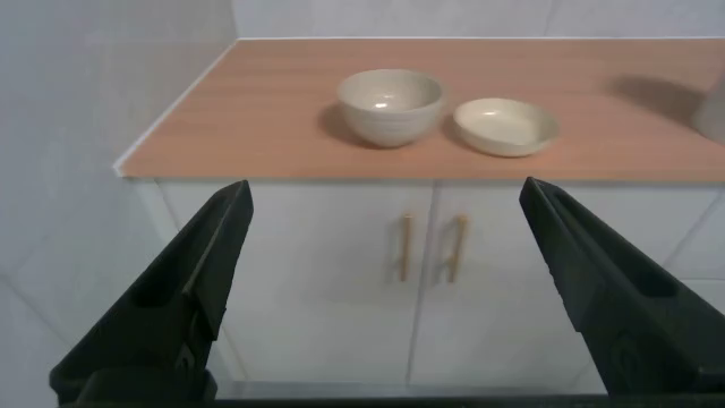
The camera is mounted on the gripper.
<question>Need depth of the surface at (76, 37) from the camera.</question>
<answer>About 40 centimetres</answer>
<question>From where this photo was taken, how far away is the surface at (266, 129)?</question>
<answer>About 55 centimetres</answer>
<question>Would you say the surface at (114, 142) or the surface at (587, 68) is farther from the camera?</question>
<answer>The surface at (587, 68)</answer>
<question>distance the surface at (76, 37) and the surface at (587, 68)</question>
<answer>About 87 centimetres</answer>
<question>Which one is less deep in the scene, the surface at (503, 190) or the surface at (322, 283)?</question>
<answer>The surface at (503, 190)</answer>
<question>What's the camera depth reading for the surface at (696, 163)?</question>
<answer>About 50 centimetres</answer>
